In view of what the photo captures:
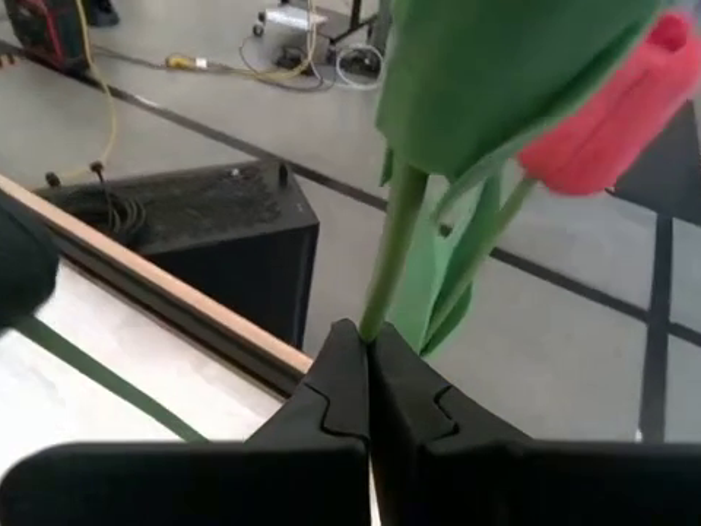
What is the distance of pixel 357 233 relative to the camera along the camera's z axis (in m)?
1.818

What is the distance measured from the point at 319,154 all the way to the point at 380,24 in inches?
44.48

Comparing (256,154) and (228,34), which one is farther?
(228,34)

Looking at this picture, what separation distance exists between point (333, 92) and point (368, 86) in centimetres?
23.7

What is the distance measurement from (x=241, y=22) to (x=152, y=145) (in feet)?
5.094

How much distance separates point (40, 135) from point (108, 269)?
1997 mm

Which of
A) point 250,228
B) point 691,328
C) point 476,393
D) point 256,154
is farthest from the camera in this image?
point 256,154

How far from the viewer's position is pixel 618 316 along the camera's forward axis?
5.554 feet

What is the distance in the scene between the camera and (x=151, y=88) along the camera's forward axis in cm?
238.8

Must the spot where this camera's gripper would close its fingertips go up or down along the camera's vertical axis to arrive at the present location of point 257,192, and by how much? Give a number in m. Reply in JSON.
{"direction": "up", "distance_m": 0.169}

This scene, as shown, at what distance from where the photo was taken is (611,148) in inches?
4.65

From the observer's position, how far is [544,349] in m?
1.542

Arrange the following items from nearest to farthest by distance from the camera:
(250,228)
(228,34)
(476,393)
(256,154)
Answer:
(250,228) < (476,393) < (256,154) < (228,34)

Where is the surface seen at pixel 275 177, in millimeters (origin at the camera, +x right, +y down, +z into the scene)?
(-167, -188, 1034)

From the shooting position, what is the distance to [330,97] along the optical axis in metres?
2.586

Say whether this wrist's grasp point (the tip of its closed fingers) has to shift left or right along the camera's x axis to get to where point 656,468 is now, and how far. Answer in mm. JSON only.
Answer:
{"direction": "right", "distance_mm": 19}

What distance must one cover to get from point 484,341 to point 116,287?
1295 millimetres

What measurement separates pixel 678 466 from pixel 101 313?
0.451m

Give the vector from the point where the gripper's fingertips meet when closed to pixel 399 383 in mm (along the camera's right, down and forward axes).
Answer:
(4, 0, -34)

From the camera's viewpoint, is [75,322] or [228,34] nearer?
[75,322]

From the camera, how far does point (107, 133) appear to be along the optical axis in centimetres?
205.8

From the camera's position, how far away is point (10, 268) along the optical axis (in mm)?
80

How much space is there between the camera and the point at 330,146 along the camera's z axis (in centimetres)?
223.4

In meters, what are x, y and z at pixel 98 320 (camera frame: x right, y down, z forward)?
(-0.225, 0.052, 0.405)

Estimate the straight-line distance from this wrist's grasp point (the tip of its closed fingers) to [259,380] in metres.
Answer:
0.299

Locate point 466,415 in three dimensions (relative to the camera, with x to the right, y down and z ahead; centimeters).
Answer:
(1.6, 2.1, 6.5)
